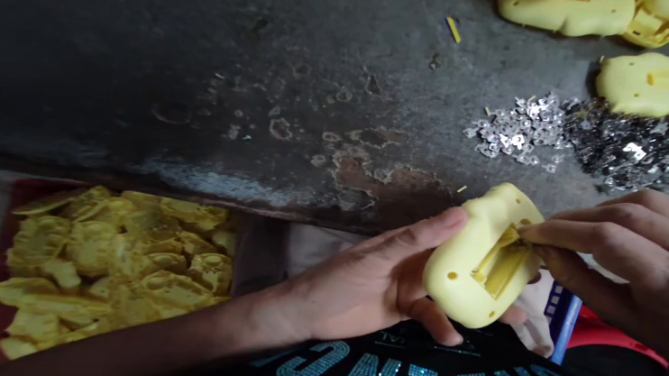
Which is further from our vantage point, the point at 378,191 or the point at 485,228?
the point at 378,191

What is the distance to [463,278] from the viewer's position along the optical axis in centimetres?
11.4

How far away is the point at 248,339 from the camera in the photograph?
162 mm

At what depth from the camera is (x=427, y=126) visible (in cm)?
24.1

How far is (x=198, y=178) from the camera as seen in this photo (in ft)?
0.832

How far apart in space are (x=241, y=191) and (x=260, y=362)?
14.9 cm

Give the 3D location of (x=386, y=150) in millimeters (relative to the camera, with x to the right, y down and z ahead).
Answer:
(41, -39, 239)

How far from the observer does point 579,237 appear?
0.314 ft

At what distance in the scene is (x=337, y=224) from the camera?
0.227m

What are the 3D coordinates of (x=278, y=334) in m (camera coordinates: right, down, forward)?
(-0.032, 0.106, 0.160)

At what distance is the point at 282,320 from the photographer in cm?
15.7

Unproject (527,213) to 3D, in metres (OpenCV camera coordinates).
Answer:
(0.112, 0.016, 0.150)

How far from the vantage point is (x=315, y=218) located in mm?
230

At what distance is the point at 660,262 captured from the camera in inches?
2.86

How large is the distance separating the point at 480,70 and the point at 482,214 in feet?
0.629

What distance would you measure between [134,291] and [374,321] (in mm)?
641

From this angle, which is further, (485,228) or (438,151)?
(438,151)

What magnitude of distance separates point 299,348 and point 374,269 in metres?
0.076

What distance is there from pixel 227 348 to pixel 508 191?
19.6cm

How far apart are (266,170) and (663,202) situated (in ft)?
0.803
